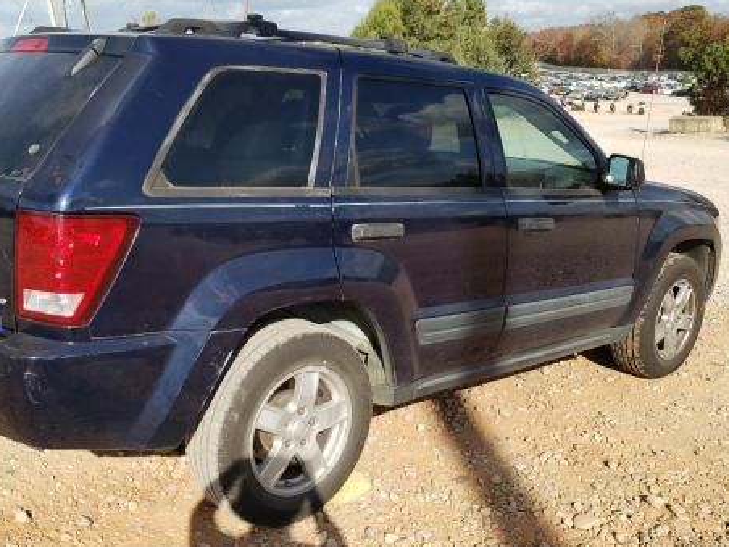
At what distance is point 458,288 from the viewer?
3665 millimetres

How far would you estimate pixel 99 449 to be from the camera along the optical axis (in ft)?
9.28

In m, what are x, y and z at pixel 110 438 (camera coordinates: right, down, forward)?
(-0.86, 0.56, 2.78)

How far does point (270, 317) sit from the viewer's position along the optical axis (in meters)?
3.15

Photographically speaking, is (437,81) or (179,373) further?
(437,81)

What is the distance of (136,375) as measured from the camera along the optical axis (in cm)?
270

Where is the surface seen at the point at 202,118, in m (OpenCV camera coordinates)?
(-0.56, -0.54, 2.86)

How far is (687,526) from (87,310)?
8.14 ft

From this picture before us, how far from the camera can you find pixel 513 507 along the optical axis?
11.6 feet

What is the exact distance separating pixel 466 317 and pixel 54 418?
6.02 ft

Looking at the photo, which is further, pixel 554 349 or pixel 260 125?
pixel 554 349

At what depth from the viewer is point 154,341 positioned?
2.71 metres

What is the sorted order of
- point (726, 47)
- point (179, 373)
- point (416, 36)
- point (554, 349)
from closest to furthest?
point (179, 373) → point (554, 349) → point (726, 47) → point (416, 36)

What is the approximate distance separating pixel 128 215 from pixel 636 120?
33763mm

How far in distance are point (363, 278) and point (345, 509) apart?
98cm

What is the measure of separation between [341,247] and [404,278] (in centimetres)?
37

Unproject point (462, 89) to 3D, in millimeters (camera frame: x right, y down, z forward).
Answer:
(438, -831, 3815)

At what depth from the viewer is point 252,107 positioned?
3027mm

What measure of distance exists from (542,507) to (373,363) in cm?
91

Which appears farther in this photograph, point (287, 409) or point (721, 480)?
point (721, 480)

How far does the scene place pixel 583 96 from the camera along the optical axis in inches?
2043

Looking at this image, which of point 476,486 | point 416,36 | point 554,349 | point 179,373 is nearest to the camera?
point 179,373

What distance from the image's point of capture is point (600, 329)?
15.1 ft
